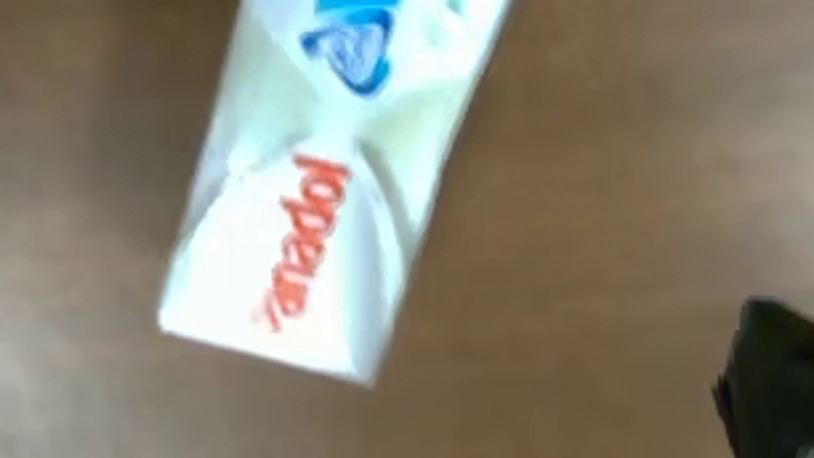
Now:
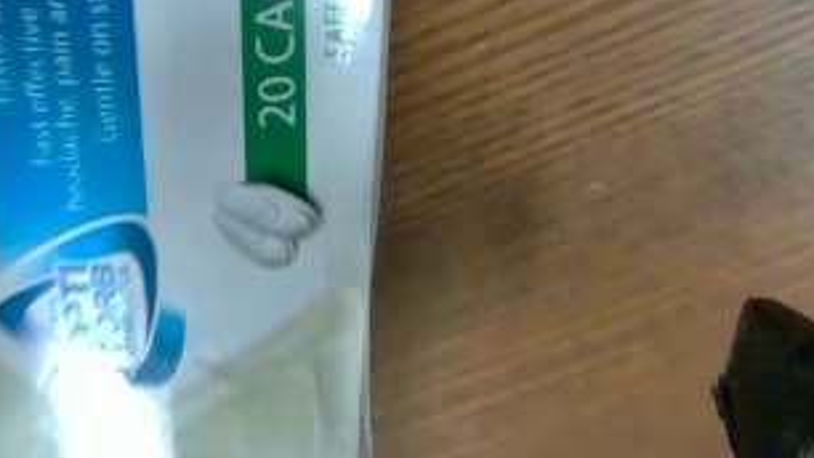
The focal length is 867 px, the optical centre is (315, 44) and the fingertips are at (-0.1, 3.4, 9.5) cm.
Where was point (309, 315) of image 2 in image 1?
[447, 84]
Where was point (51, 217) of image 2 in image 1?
out of view
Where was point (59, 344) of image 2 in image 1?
[327, 62]
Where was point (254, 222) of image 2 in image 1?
[440, 29]
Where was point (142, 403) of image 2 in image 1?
[353, 104]
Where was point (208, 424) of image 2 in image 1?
[378, 126]
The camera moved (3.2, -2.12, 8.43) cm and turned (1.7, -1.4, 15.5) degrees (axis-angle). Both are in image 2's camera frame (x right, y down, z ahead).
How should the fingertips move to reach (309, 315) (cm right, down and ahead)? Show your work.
Same point in image 1: (447, 84)
Lens distortion: small
Without the rotation = (447, 84) rotated by (-1.7, 1.4, -15.5) degrees = (478, 70)
Disparity in y = 70 - 315 = -245 px
Pixels from centre = 70 - 44 = 26 px
Depth = (focal length * move down - pixels from centre * move ahead) / disparity = (867 * (-2.12) - 26 * 8.43) / (-245) = (-1838.04 - 219.18) / (-245) = -2057.22 / (-245) = 8.4 cm
Right of the camera = (x - centre x) * depth / focal length = (309 - 315) * 8.4 / 867 = -0.1 cm
Down from the camera = (y - centre y) * depth / focal length = (315 - 44) * 8.4 / 867 = 2.6 cm
From the fingertips = (right, down, depth) - fingertips = (-0.1, 2.6, 8.4) - (-0.1, 3.4, 9.5) = (0.0, -0.8, -1.1) cm
Would closing now pinch that exact spot? maybe
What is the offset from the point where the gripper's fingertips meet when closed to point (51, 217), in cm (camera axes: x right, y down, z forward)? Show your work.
Same point in image 1: out of view, so can't triangulate
Depth by eye ~ 7.7 cm
Right of the camera = (x - centre x) * depth / focal length = (51 - 315) * 7.7 / 867 = -2.3 cm
Down from the camera = (y - centre y) * depth / focal length = (217 - 44) * 7.7 / 867 = 1.5 cm
From the fingertips = (right, down, depth) - fingertips = (-2.3, 1.5, 7.7) - (-0.1, 3.4, 9.5) = (-2.2, -1.9, -1.8) cm
Would closing now pinch that exact spot? no
